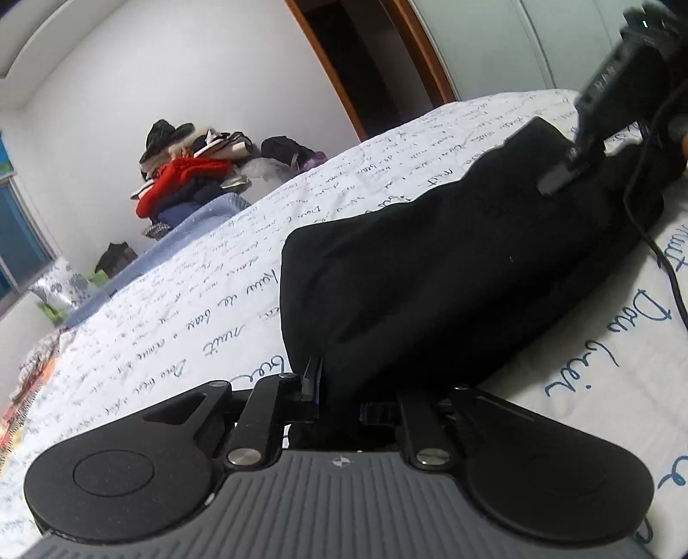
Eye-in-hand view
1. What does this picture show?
It shows a black piece of fabric being handled by grippers on a bed in a room with a heap of clothes in the background.
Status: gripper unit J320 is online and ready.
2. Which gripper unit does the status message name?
Unit J320
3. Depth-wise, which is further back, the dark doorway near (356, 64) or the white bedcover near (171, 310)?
The dark doorway.
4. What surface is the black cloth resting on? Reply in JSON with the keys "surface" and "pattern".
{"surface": "bed with a white cover", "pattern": "blue cursive writing"}
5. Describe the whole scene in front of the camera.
A black cloth lies folded on a bed with a white cover printed with blue handwriting, with this gripper's dark jaws at the bottom and another black gripper-like device holding the cloth at the right. Behind it are a pile of clothes with a red item, a blue cloth, and a window at the left. A doorway with a wooden frame and pale cabinet-like panels can be seen at the back.
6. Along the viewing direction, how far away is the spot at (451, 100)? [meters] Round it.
1.3 metres.
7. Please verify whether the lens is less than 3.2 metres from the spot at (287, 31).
Yes.
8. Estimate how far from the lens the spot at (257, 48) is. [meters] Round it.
1.9 metres.
